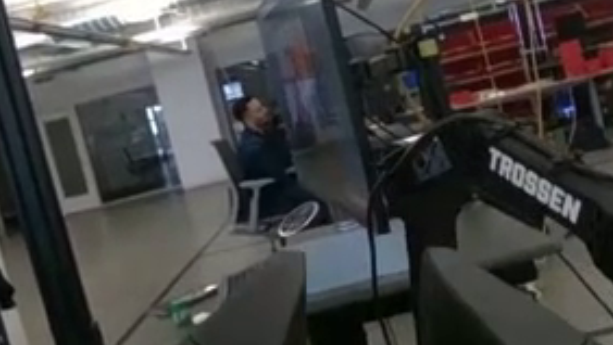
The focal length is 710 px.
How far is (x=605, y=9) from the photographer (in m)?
5.101

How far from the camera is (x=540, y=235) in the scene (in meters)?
1.203

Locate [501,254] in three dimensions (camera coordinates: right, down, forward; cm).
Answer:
(31.9, 13.5, 115.9)

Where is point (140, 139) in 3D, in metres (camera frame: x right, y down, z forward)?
(-1.224, -0.242, 5.162)

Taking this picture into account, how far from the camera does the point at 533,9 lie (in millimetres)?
5106

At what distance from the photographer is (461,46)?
518.0 centimetres

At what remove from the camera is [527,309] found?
0.269 feet

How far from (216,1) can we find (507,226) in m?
4.152

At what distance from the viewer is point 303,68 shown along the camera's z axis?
1.208 metres

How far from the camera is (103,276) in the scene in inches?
186.28

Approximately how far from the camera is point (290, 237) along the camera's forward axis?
177.6 centimetres

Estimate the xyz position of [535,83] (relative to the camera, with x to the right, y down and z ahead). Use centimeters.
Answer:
(167.4, -65.3, 513.0)

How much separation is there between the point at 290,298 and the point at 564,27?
5492 millimetres

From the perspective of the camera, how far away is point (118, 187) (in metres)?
5.167

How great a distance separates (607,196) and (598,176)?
2.7 centimetres

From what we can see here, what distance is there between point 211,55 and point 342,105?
4.255m

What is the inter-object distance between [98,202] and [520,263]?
4452 mm

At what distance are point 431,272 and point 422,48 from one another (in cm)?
203.8
